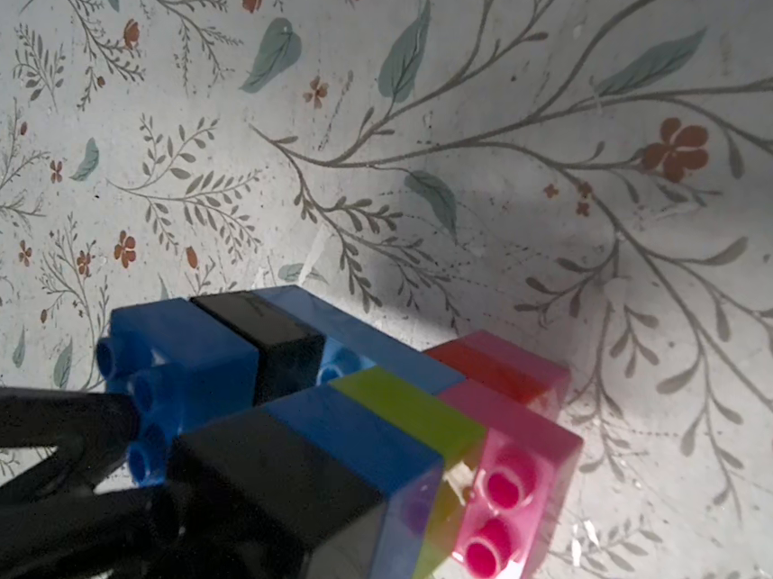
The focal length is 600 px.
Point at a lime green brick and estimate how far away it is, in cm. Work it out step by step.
Location: (410, 409)
Edges: (361, 371), (477, 457)
Span in pixels = √((477 - 361)² + (457 - 371)²) = 144 px
Real span ≈ 3.0 cm
Distance = focal length · real span / span in pixels = 600 · 3.0 / 144 = 12.5 cm
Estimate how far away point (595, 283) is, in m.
0.175
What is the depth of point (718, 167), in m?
0.156
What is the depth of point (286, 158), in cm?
23.4
